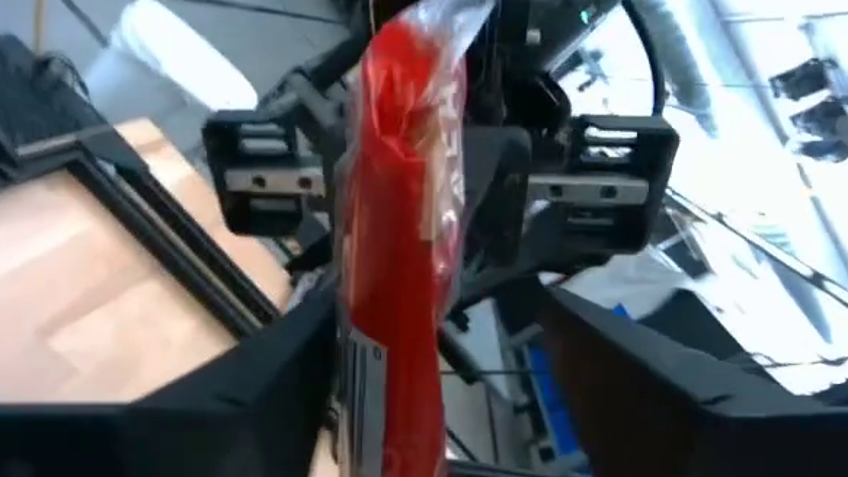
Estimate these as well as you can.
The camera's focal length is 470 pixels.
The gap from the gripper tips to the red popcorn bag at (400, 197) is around 4 cm.
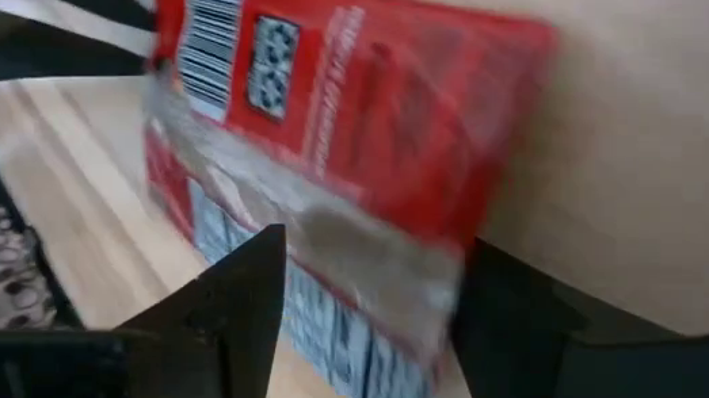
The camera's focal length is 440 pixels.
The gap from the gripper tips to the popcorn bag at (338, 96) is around 4 cm.
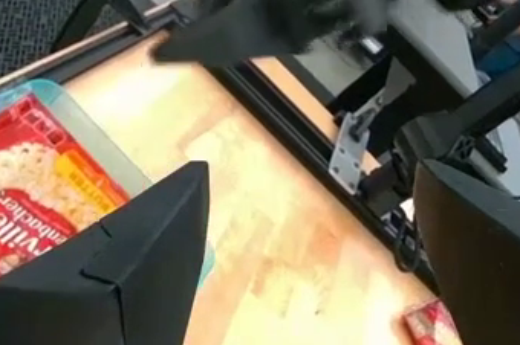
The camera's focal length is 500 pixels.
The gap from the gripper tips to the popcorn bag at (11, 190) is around 26 cm.
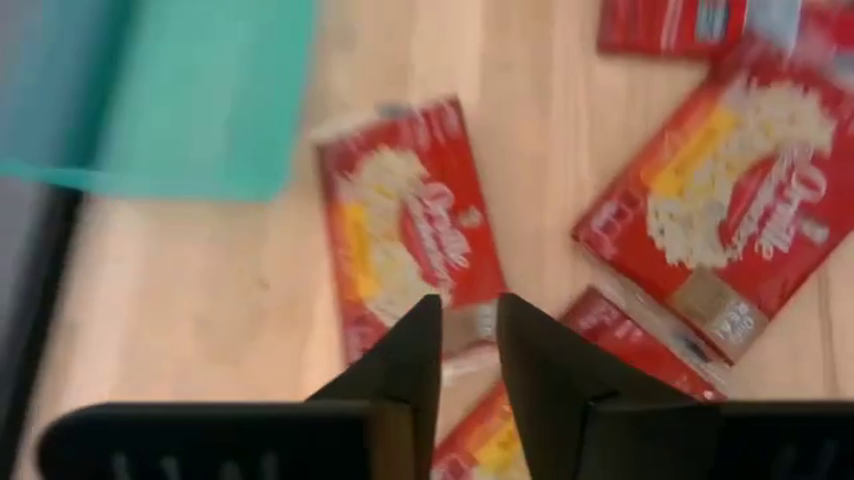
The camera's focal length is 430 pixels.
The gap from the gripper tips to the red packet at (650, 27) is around 24 cm.
